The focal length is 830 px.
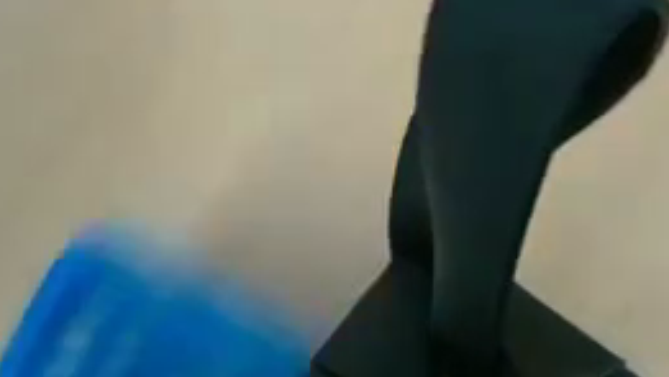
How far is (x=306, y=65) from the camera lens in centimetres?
23.4

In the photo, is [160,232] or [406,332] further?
[160,232]

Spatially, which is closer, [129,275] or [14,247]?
[129,275]

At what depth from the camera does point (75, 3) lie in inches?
9.69

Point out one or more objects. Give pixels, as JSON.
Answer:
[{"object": "small black clip", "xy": [519, 70]}]

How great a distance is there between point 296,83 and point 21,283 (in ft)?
0.318

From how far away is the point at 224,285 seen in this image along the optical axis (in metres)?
0.232

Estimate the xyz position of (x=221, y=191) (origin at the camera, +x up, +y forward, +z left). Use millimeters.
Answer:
(-1, 235, 32)

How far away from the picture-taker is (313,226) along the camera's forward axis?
23.0cm

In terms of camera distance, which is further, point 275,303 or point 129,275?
point 275,303

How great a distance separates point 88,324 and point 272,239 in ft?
0.201

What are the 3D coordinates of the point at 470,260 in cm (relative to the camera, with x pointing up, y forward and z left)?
(-0.7, 8.7, -1.4)

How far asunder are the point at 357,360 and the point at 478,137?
2.7 cm

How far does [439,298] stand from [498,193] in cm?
1.4

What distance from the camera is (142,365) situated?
0.189m

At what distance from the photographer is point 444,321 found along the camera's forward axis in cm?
8.8

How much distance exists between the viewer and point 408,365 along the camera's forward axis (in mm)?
75

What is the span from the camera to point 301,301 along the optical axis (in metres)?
0.229
